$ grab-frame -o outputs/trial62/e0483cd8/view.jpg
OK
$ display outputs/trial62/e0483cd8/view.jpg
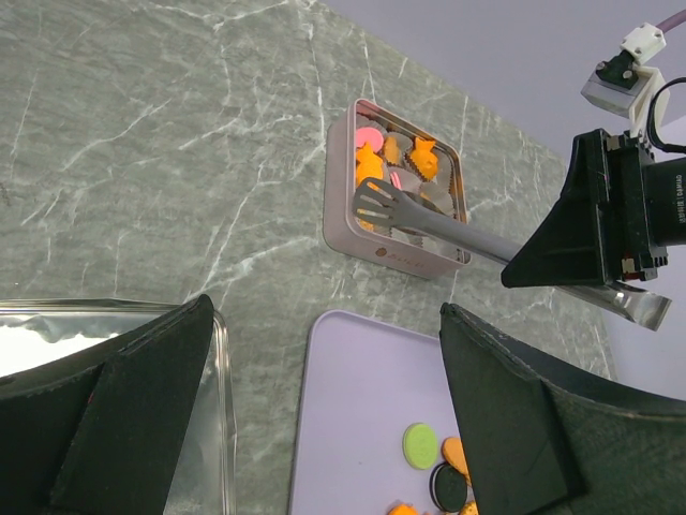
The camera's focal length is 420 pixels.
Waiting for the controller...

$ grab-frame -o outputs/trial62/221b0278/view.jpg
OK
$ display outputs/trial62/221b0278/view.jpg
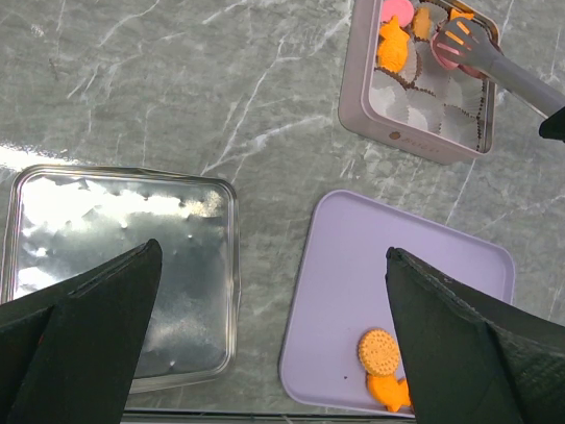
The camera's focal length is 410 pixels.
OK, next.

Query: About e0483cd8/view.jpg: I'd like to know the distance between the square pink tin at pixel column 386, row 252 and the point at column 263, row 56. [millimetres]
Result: 284
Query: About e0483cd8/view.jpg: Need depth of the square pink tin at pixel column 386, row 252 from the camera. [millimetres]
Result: 475
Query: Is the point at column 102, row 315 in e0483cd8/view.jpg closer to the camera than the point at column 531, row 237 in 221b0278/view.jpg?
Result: Yes.
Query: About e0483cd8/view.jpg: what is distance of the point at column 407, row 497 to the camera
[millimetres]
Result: 414
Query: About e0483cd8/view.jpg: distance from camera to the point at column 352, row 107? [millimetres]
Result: 485
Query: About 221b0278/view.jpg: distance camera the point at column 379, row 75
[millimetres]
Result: 455
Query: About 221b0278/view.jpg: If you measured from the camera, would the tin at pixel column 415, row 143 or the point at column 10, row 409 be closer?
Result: point at column 10, row 409
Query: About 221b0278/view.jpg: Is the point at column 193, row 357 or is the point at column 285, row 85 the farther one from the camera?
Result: point at column 285, row 85
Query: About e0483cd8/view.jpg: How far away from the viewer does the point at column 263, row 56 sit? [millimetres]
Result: 510
